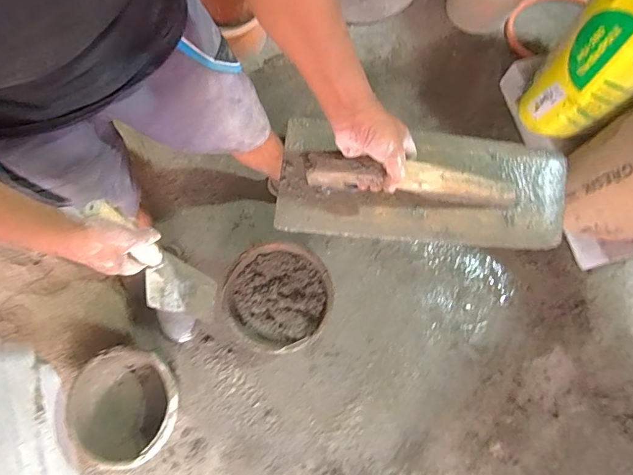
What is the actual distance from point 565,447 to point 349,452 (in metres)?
0.535

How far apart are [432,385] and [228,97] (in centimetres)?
84.7

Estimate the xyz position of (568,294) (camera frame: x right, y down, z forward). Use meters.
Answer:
(0.670, 0.153, 1.101)

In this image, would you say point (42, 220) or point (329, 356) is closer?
point (42, 220)

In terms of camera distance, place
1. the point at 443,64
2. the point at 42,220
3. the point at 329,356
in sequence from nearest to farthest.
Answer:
the point at 42,220 < the point at 329,356 < the point at 443,64

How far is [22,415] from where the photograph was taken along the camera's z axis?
886 millimetres

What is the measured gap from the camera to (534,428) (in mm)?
1031

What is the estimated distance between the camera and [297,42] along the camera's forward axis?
410mm

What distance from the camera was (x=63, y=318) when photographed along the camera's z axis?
1008 millimetres

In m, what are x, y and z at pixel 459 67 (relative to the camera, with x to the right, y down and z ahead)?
(0.444, -0.531, 1.283)

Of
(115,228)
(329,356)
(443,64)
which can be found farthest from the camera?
(443,64)

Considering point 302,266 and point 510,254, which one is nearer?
point 302,266

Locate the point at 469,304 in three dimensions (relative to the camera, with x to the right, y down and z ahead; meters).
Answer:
(0.409, 0.179, 1.102)

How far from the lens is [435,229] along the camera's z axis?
0.570 meters

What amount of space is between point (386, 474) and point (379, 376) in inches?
9.13

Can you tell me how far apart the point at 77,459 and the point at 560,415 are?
1.216 meters

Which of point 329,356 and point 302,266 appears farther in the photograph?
point 329,356

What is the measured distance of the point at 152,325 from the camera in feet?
3.587

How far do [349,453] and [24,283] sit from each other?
2.895ft

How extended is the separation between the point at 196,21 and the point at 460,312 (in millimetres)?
922

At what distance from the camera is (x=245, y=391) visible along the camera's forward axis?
41.34 inches

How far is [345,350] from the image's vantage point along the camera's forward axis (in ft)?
3.531

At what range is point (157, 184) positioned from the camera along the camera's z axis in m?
1.170
